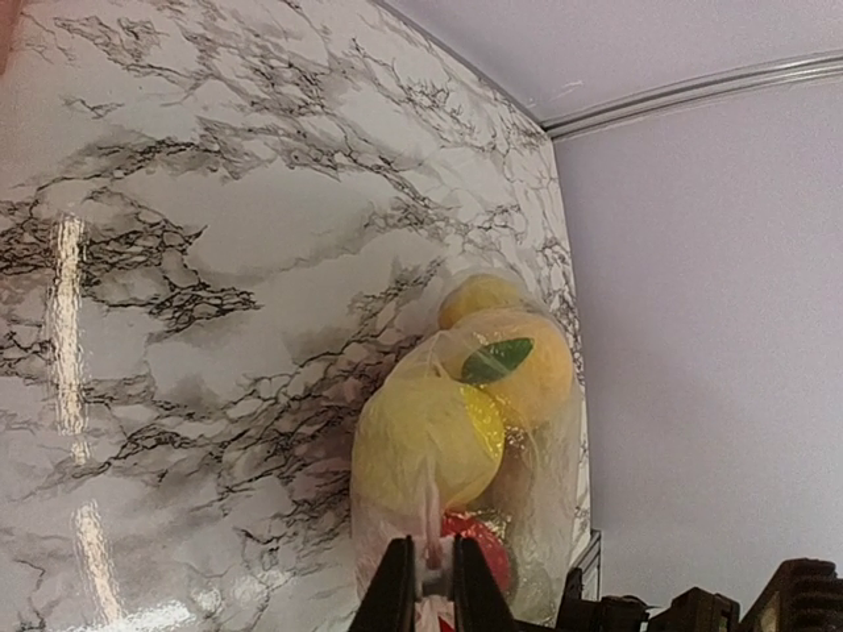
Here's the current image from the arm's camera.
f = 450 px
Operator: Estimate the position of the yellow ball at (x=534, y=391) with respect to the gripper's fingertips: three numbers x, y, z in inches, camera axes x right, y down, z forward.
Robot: (2.2, -0.7, 5.6)
